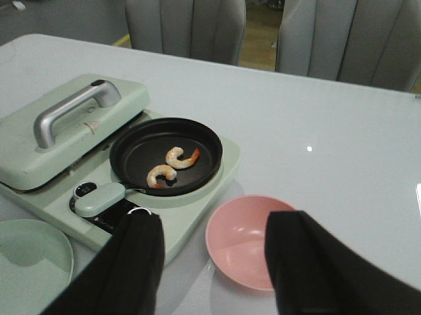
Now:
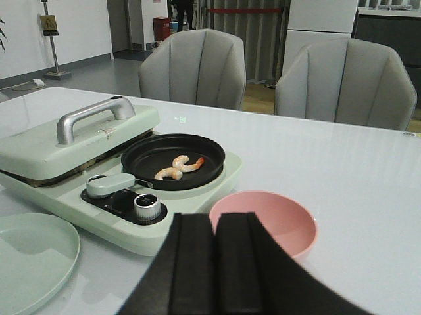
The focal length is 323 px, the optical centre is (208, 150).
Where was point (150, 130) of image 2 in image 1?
[141, 111]
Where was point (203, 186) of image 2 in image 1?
[200, 189]
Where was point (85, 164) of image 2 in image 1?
[70, 165]
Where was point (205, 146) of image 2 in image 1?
[201, 133]
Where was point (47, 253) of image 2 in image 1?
[41, 265]
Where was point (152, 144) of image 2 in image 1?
[143, 131]
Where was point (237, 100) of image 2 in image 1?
[236, 44]
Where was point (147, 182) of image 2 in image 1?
[138, 189]
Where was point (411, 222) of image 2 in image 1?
[413, 214]
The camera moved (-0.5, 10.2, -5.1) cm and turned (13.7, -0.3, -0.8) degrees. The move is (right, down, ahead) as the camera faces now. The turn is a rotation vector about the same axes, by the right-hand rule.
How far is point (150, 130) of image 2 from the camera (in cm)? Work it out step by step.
Same point in image 1: (141, 111)
Lens distortion: small
Without the rotation = (141, 111) rotated by (-13.7, 0.3, 0.8) degrees = (143, 188)
Parallax in y = 188 − 130 = 58 px
Pixels from centre = 188 − 150 = 38 px
Depth = (focal length × move down − pixels from centre × move ahead) ÷ parallax = (323 × 10.2 − 38 × (-5.1)) ÷ 58 = (3294.6 − (-193.8)) ÷ 58 = 3488.4 ÷ 58 = 60.1 cm
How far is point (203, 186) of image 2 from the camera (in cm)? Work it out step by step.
Same point in image 1: (200, 189)
Lens distortion: small
Without the rotation = (200, 189) rotated by (-13.7, 0.3, 0.8) degrees = (200, 271)
Parallax in y = 271 − 186 = 85 px
Pixels from centre = 271 − 150 = 121 px
Depth = (focal length × move down − pixels from centre × move ahead) ÷ parallax = (323 × 10.2 − 121 × (-5.1)) ÷ 85 = (3294.6 − (-617.1)) ÷ 85 = 3911.7 ÷ 85 = 46.0 cm
